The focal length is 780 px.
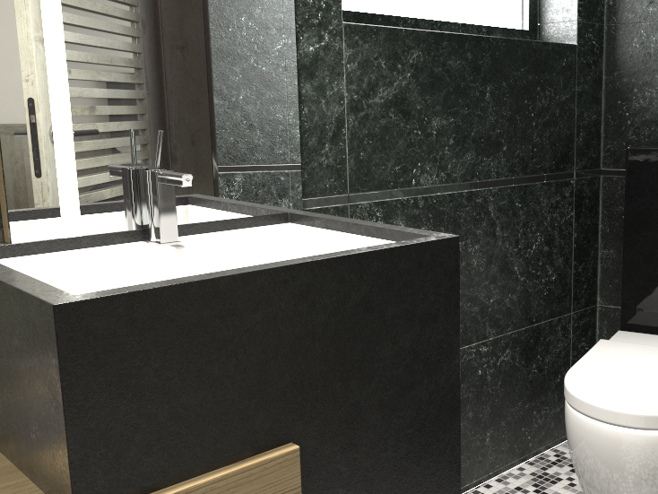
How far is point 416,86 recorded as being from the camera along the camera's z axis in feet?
7.63

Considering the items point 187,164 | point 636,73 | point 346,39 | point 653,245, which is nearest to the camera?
point 187,164

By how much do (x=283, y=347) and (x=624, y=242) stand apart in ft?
5.65

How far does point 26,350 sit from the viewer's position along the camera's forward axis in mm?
1300

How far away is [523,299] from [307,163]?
41.0 inches

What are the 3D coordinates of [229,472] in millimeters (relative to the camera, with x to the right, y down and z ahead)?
(-158, 370, 1347)

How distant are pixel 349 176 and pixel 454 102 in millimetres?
462

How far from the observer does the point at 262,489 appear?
139 cm

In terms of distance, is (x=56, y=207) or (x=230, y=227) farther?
(x=230, y=227)

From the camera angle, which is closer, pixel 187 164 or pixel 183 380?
pixel 183 380

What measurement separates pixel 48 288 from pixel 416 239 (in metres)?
0.67

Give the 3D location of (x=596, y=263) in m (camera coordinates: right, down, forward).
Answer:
(1.06, 0.06, 2.99)

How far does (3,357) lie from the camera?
1405 millimetres

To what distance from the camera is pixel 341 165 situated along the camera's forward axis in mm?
2199

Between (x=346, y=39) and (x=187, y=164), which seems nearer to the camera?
(x=187, y=164)

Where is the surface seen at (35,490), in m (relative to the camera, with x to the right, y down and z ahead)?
(-0.45, 0.38, 1.34)

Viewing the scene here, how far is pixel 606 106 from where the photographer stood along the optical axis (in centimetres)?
288

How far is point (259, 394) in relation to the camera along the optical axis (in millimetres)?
1391

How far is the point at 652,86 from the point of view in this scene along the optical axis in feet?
9.08

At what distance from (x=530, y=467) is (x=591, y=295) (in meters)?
0.71

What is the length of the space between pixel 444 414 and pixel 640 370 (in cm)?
87

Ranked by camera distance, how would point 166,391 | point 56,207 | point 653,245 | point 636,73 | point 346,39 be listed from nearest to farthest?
point 166,391, point 56,207, point 346,39, point 653,245, point 636,73

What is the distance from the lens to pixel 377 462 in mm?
1573
